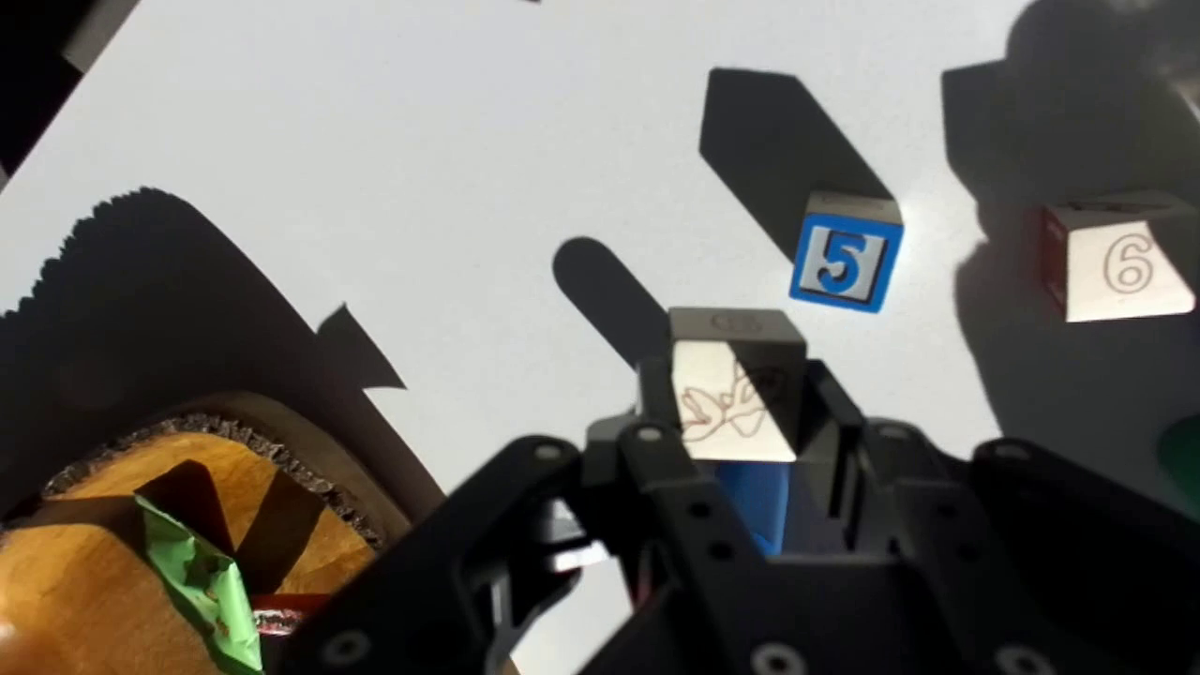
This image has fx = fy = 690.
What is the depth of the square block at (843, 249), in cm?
20.6
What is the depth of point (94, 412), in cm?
42.1
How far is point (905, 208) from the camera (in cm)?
23.1
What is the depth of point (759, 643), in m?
0.071
